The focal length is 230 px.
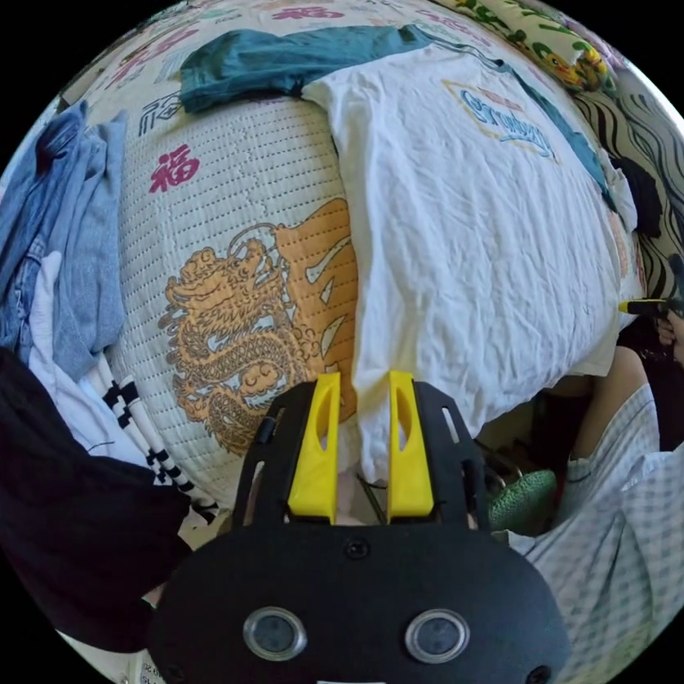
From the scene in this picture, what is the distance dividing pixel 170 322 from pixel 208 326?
0.035 metres

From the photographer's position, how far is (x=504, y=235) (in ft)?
0.622

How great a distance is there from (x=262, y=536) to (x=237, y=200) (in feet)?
0.699

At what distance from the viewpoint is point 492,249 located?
18.8 centimetres

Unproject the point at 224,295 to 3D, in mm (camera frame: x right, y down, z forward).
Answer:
(-91, -37, 164)

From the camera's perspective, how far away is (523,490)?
24.6 centimetres

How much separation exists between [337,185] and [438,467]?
0.685ft

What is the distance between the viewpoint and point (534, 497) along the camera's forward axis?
0.797 ft

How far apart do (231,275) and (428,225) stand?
165 millimetres

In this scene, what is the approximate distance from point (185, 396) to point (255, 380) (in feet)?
0.202

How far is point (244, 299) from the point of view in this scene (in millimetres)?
168

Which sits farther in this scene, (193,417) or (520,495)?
(520,495)

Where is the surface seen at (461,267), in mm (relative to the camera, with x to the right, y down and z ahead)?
(104, -69, 182)

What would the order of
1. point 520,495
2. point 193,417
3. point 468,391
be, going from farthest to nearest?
point 520,495, point 468,391, point 193,417

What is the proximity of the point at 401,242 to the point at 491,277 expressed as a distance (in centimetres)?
9.9

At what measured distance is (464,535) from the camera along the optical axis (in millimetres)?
39

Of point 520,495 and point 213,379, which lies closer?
point 213,379

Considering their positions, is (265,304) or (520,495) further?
(520,495)

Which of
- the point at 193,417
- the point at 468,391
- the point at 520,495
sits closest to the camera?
the point at 193,417

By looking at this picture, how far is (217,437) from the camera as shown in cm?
16.5

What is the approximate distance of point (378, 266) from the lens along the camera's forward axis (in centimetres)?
16.9

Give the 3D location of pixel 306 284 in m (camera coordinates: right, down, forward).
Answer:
(-0.028, -0.045, 0.175)

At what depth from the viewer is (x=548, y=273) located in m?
0.201
